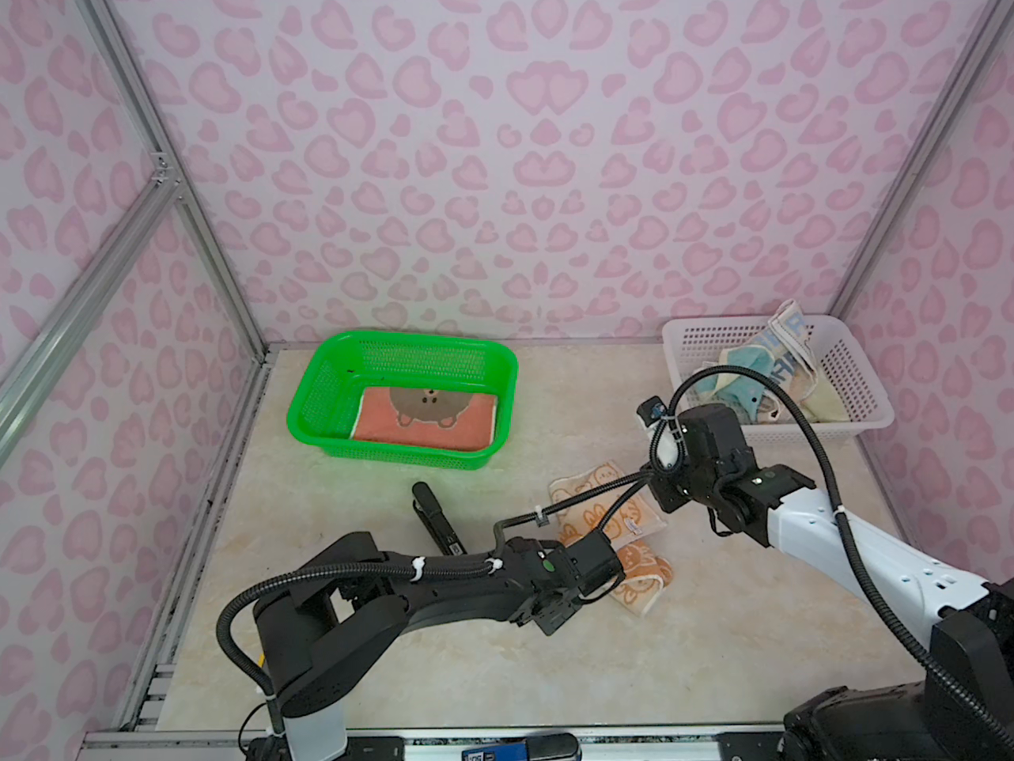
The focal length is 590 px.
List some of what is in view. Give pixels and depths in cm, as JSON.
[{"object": "aluminium frame rail", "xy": [169, 187], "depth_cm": 91.5}, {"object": "blue stapler", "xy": [536, 751], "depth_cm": 71.7}]
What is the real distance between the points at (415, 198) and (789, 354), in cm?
72.8
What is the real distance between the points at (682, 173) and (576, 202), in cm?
18.2
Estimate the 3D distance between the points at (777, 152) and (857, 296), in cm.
35.9
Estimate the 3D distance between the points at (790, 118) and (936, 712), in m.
0.82
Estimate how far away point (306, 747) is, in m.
0.59
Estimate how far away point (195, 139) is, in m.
0.93
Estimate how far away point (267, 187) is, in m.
1.00
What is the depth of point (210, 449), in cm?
110.5
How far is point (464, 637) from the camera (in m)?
0.86
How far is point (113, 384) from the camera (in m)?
0.84
